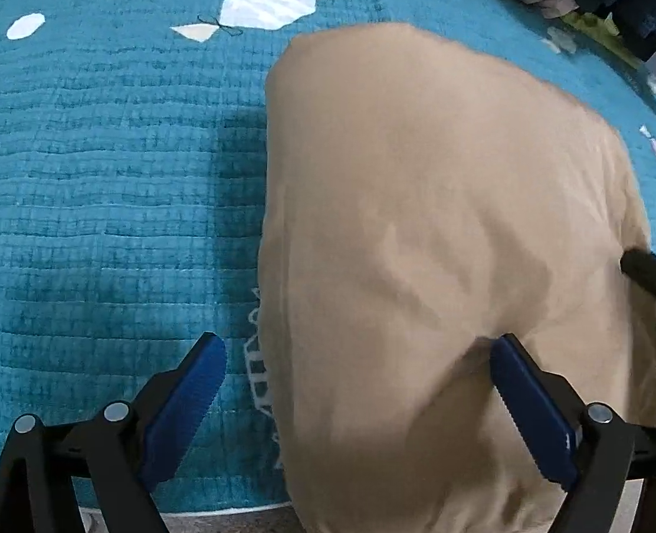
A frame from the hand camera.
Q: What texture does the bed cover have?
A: Quilted, with stitched ridges
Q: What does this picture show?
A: A robot gripper is held over a teal quilt and a puffy tan fabric item that looks like a pillow.
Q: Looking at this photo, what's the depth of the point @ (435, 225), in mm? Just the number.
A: 121
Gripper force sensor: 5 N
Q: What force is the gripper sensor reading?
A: 5 N
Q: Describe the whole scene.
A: A plump tan fabric item that looks like a pillow or cushion lies on a teal quilted cover with white designs. Two black gripper fingers with dark blue pads reach in from the bottom, one over the tan item and one over the quilt. Some other items are partly visible in the top right corner.
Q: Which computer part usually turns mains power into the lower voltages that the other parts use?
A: The power supply unit
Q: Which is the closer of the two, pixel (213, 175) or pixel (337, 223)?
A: pixel (337, 223)
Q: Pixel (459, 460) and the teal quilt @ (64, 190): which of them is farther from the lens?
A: teal quilt @ (64, 190)
